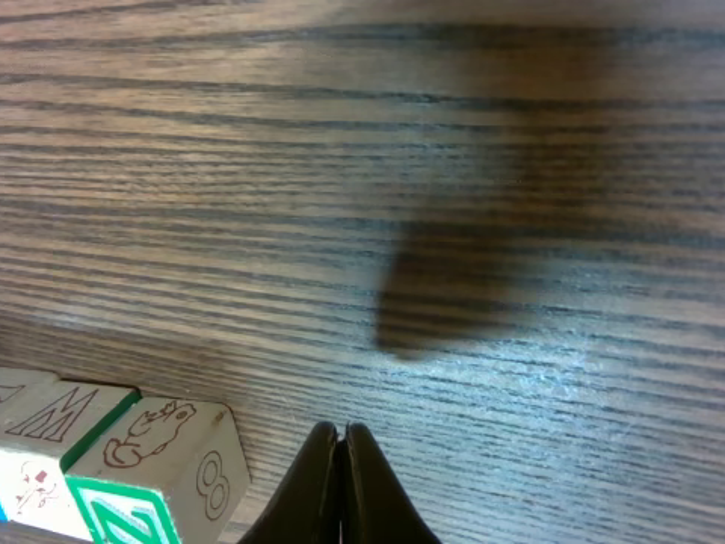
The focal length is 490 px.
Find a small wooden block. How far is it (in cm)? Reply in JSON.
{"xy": [159, 476], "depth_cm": 11.2}
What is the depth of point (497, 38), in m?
0.078
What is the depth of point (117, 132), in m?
0.108
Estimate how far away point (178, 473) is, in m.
0.113
